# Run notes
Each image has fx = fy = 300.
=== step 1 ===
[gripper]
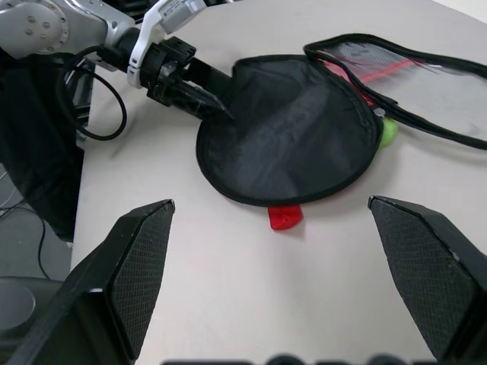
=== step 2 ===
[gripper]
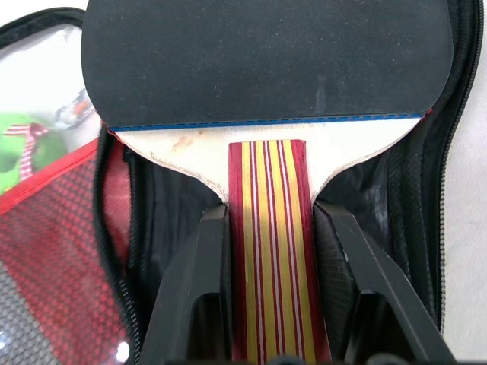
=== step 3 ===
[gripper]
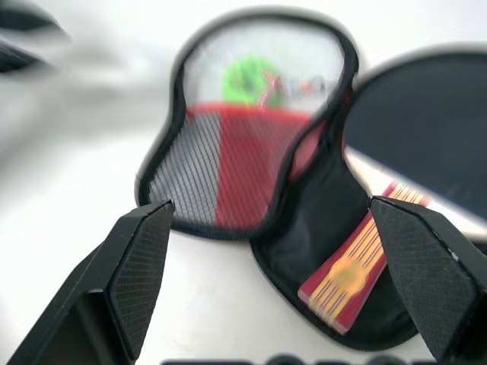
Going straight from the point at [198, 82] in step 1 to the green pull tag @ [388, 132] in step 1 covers 20.6 centimeters.
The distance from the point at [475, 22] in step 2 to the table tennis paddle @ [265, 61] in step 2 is 9.6 centimeters.
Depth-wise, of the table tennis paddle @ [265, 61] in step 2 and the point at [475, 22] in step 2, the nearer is the table tennis paddle @ [265, 61] in step 2.
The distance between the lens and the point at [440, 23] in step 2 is 10.3 centimeters.
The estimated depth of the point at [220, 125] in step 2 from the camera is 10.4 centimeters.
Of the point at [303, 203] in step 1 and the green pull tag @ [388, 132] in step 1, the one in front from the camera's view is the point at [303, 203] in step 1.
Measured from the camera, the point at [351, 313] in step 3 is 17.0 centimeters away.
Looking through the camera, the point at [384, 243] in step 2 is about 11.6 centimeters away.
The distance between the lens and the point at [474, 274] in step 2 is 11.2 centimeters.
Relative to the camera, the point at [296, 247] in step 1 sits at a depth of 23.3 centimeters.
